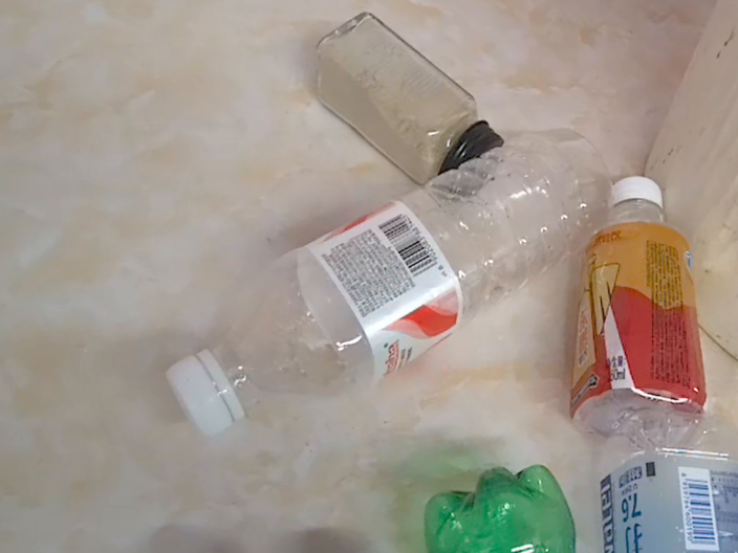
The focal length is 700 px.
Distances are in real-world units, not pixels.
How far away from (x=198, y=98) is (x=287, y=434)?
19.2 cm

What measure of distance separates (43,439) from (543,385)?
22.3cm

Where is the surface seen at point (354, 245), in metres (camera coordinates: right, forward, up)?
(-0.003, 0.310, 0.011)

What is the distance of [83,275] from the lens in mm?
364

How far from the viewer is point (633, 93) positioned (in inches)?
18.06

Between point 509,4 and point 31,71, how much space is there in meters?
0.29

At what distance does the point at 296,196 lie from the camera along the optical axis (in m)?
0.40

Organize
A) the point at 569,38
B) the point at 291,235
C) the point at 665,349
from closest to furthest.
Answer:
the point at 665,349, the point at 291,235, the point at 569,38

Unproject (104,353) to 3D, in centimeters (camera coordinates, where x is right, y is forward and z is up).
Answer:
(-11.3, 34.5, -3.4)

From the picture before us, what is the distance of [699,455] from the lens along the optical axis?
273mm

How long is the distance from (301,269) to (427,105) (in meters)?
0.12

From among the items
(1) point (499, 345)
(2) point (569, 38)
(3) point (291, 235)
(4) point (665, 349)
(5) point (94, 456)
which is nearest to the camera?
(4) point (665, 349)

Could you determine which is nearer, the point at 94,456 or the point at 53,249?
the point at 94,456

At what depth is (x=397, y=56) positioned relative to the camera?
1.301ft

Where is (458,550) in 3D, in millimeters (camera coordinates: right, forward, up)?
(37, 270, -102)

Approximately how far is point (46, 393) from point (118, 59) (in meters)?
0.19

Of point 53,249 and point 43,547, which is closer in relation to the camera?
point 43,547

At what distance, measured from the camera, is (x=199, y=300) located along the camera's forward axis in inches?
14.22

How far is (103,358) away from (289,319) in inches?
3.46

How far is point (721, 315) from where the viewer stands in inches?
13.69

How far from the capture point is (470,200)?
336 millimetres

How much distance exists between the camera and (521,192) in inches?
13.86

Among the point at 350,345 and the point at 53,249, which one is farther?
the point at 53,249
